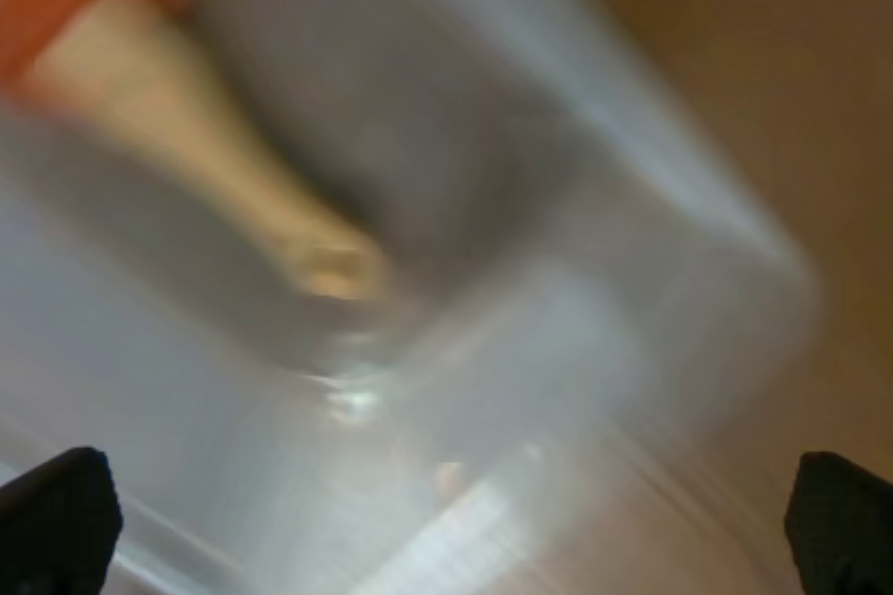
Q1. how far left right up down to get on the wooden handle at 120,68
Give it in cm. Leave out the unit. Use signs: + is right and down.
A1. (-10.5, -2.4)

Q2. how far ahead of the gripper tips is the wooden handle at 120,68 along its axis
Give it in cm. Leave out the unit.
A2. 15.2

